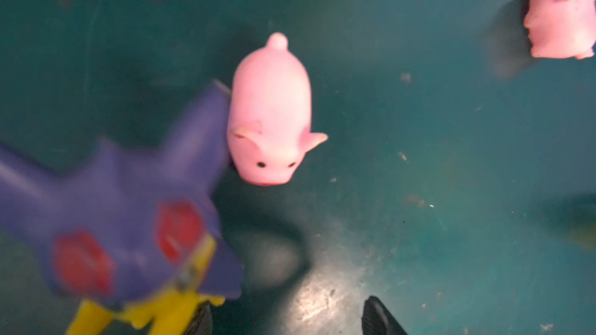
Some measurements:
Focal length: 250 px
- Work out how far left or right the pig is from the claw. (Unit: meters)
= 0.004 left
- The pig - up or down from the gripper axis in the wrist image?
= up
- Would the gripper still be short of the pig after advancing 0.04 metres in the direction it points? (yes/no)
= No
